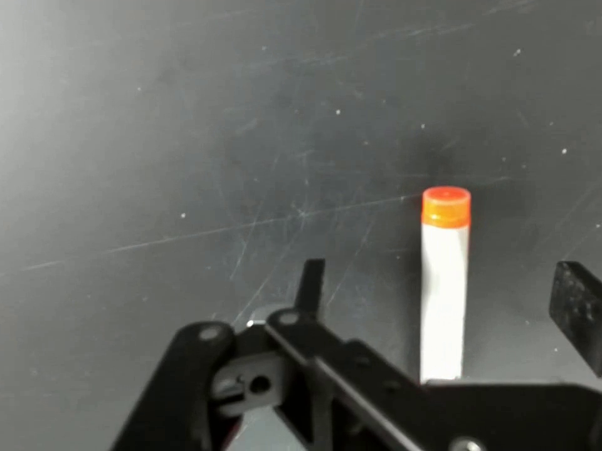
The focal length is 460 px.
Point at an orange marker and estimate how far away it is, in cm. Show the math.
Pixel: (445, 282)
Edge pixels: (421, 283), (466, 285)
Span in the image = sqrt((466 - 421)^2 + (285 - 283)^2) = 45 px
True span: about 1.6 cm
Distance = focal length * true span / span in the image = 460 * 1.6 / 45 = 16.4 cm
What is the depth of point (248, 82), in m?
0.146
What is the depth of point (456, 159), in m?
0.163
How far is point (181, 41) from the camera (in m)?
0.140
